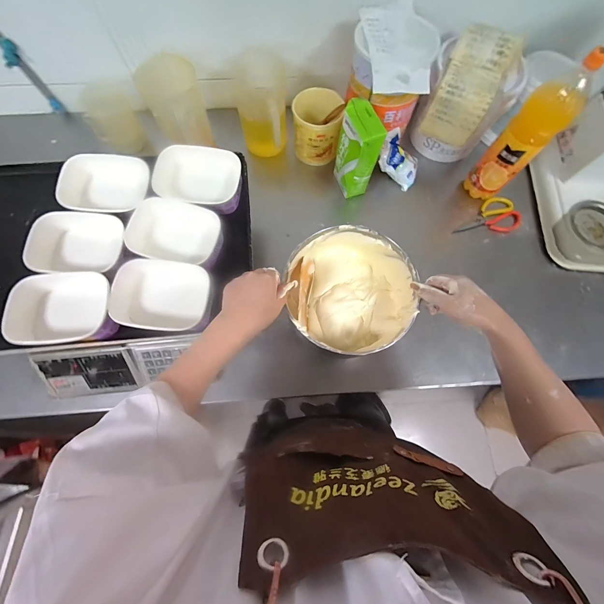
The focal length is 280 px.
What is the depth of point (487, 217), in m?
0.749
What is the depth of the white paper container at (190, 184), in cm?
57.0
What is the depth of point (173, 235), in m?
0.520
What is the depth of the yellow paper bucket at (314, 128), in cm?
74.9
